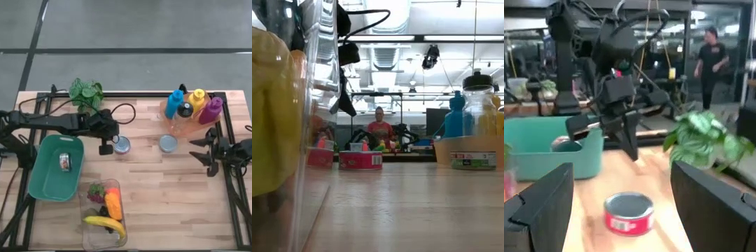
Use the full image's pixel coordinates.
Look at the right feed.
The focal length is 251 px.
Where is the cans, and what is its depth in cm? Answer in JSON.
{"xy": [620, 220], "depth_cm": 39.0}
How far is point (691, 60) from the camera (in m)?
4.760
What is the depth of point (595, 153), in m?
0.573
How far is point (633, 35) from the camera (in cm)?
40.7
